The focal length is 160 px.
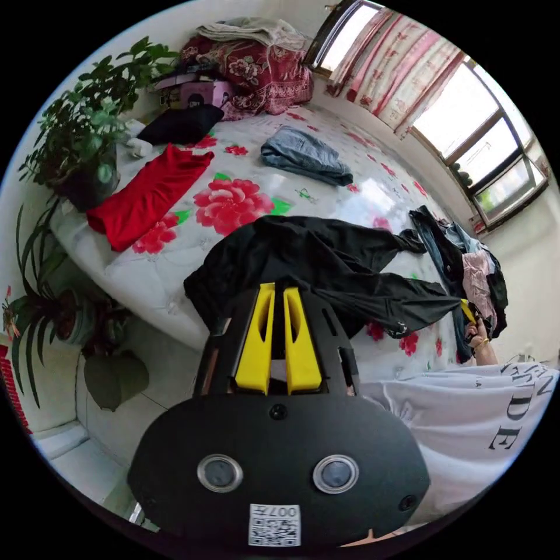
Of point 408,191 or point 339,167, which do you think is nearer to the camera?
point 339,167

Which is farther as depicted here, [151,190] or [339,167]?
[339,167]

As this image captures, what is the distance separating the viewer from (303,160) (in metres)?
0.413

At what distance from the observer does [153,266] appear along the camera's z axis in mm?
243

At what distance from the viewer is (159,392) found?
0.697 meters

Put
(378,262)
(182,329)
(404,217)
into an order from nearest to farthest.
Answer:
(182,329), (378,262), (404,217)

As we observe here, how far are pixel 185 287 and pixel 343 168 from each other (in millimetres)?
548

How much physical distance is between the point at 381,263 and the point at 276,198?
1.072 feet

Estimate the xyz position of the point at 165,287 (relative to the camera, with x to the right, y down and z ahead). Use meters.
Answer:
(-0.199, 0.007, 0.240)

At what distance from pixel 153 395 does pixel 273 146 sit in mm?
1368

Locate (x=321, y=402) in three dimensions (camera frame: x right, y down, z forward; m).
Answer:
(0.014, 0.042, 0.048)

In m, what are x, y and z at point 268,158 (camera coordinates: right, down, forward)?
(-0.038, -0.359, 0.389)

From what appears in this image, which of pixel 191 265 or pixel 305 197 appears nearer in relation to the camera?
pixel 191 265

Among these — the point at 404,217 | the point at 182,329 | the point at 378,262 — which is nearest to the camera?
the point at 182,329

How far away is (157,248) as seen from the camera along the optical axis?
0.255 m

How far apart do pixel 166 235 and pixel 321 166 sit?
465 millimetres

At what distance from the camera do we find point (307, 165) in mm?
424

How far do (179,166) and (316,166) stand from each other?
389 mm

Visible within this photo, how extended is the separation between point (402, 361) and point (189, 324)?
0.502 m

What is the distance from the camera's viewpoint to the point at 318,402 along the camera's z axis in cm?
4.8

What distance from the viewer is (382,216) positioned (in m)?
0.523

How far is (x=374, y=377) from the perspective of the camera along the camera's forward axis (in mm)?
298

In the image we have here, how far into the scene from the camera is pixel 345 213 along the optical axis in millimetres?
444
